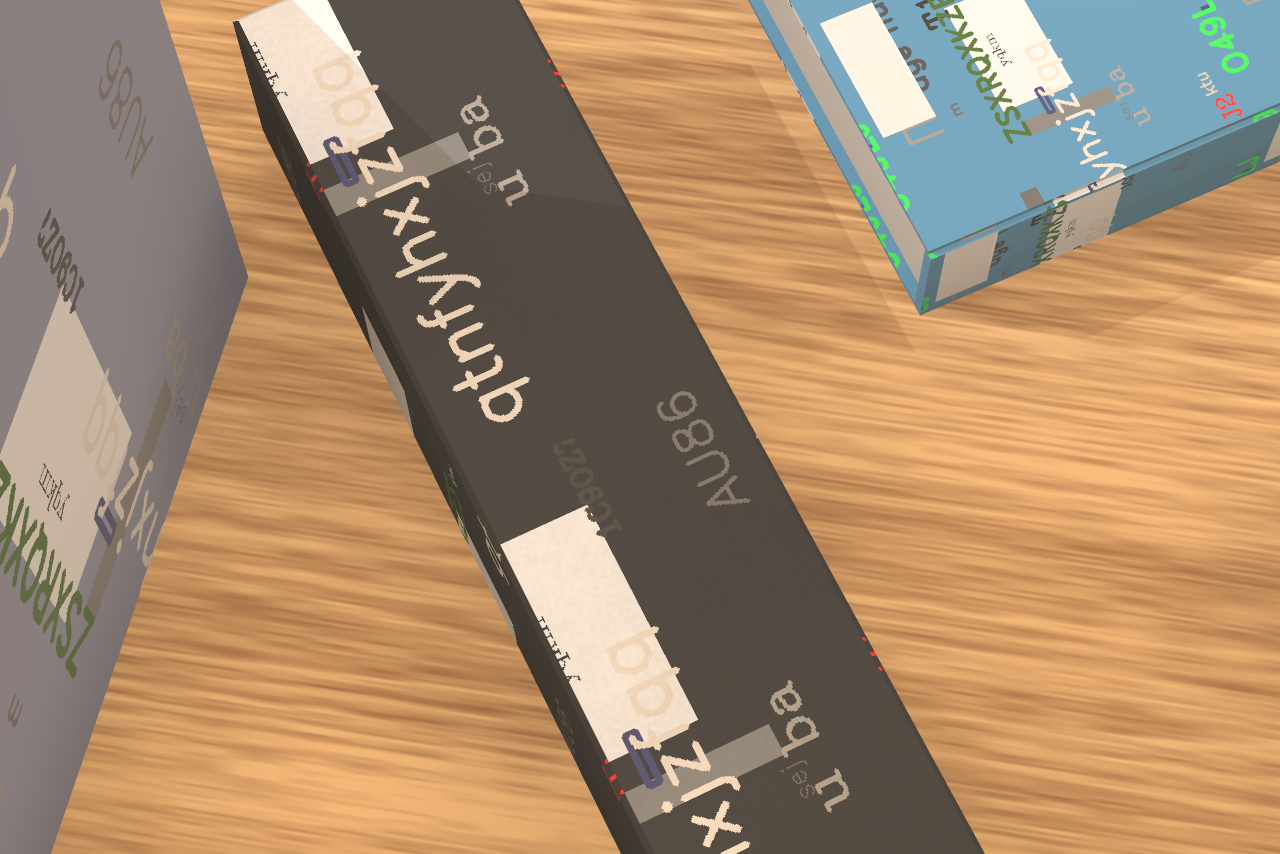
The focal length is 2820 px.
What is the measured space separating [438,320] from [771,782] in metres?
0.084

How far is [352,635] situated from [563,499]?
0.050 meters

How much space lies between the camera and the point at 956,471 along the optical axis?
1.438ft

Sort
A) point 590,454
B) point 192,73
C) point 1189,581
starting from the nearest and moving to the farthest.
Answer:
point 590,454, point 1189,581, point 192,73

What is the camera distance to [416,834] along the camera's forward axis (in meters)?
0.417

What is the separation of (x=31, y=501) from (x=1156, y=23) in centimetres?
19.2

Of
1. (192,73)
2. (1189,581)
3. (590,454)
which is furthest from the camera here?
(192,73)

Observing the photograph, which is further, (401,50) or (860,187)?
(860,187)

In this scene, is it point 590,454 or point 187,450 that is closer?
point 590,454

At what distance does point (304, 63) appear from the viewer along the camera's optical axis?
42.6cm

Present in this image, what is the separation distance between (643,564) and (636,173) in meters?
0.088

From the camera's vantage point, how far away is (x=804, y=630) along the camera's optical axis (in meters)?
0.390

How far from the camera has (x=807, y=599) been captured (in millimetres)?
392

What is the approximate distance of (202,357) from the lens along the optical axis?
1.428 ft

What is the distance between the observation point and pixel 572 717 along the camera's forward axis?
1.299 ft

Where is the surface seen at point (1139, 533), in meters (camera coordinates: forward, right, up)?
(0.434, 0.077, -0.016)

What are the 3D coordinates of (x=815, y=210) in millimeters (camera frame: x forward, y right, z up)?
(456, 28, 35)

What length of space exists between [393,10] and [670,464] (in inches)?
3.37

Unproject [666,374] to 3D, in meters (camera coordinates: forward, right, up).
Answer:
(0.405, 0.004, 0.008)

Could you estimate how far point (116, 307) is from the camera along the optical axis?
15.17 inches

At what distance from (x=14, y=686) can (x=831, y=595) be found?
11.2cm

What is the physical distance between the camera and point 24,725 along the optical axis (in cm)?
38.8
